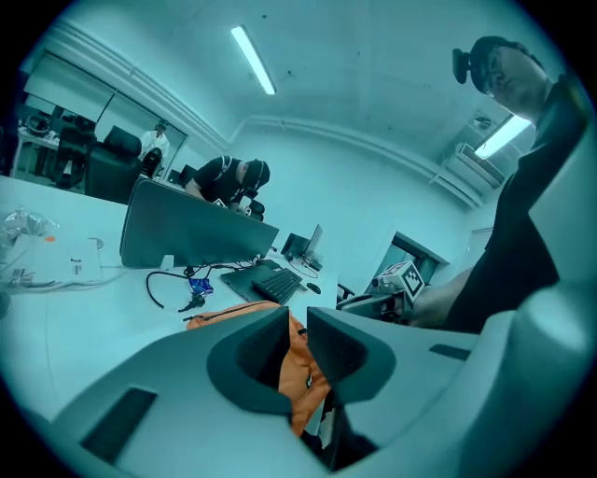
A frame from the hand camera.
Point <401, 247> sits 2.12 meters from the camera.
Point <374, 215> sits 2.03 meters from the camera.
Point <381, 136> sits 1.94 meters from the camera.
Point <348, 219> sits 2.12 meters from the camera.
